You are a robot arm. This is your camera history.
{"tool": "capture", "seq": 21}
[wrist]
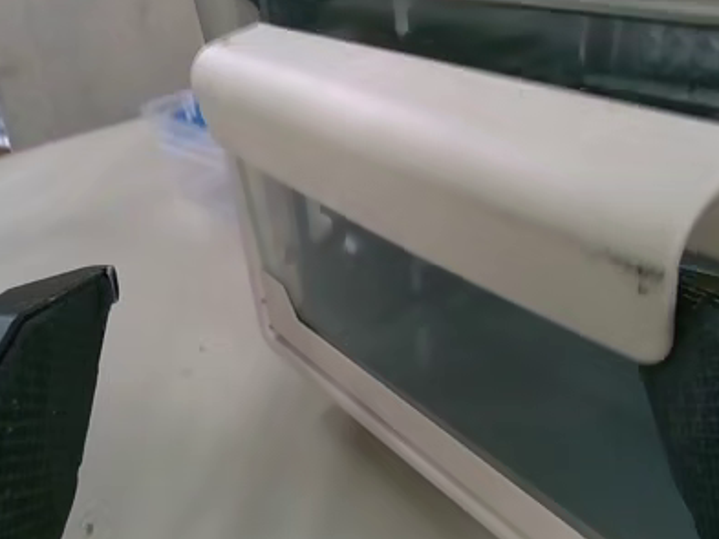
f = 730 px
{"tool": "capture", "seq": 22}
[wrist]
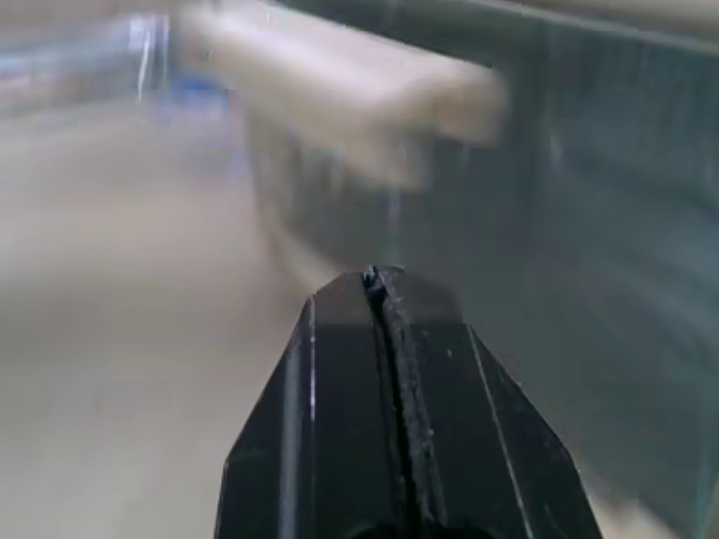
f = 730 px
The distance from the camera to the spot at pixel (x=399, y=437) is 6.5cm.
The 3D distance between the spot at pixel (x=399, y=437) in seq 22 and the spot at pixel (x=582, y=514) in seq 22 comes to 1.7cm.
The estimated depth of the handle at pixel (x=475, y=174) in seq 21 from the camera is 10.1cm.
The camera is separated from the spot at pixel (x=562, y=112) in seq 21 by 10.7cm.
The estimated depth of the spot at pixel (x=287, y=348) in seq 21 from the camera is 27.9cm.
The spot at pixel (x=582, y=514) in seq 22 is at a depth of 6.2cm.
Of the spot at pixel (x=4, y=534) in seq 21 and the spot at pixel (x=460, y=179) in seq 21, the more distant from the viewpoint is the spot at pixel (x=460, y=179) in seq 21.
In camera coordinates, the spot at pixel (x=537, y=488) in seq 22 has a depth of 6.2cm.
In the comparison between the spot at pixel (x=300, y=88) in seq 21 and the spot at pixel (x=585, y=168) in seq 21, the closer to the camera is the spot at pixel (x=585, y=168) in seq 21.
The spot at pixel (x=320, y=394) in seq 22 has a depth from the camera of 6.9cm.
